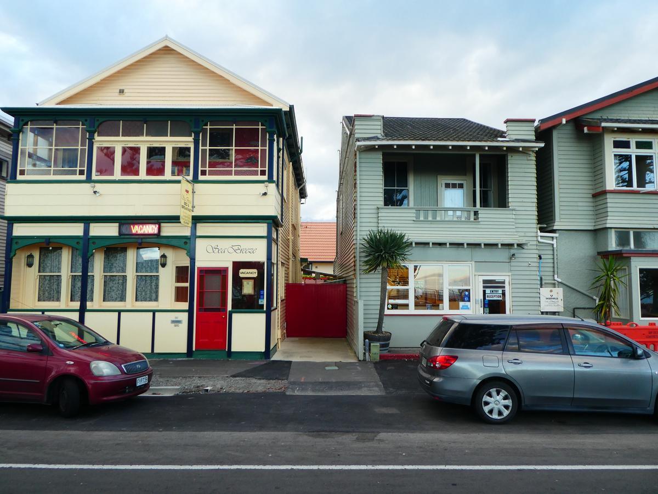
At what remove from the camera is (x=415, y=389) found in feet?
29.4

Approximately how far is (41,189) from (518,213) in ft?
46.1

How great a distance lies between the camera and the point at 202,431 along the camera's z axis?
635cm

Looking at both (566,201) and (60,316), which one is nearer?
(60,316)

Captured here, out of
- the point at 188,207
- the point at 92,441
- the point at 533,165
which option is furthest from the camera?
the point at 533,165

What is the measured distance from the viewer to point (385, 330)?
1259 centimetres

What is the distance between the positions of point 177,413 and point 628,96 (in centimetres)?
1570

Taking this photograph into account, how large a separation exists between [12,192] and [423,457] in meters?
12.8

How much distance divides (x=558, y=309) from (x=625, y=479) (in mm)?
8977

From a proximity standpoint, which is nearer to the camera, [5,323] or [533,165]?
[5,323]

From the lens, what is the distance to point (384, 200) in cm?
1422

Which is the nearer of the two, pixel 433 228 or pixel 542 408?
pixel 542 408

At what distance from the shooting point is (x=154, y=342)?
38.4 ft

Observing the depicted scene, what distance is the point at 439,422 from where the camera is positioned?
6.85m

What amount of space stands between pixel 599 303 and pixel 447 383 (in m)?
8.56

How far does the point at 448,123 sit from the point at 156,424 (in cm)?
1480

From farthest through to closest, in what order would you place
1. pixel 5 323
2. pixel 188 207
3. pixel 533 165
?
pixel 533 165
pixel 188 207
pixel 5 323

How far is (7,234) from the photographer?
1205 centimetres

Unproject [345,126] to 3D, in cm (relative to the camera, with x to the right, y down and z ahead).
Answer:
(69, -498, 1783)

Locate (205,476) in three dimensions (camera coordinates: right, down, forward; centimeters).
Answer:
(-137, 253, 477)

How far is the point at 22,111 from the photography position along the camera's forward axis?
12.2m

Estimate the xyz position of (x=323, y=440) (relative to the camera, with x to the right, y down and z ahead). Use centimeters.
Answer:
(-7, 270, 601)

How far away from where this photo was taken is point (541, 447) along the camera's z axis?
5.75 metres
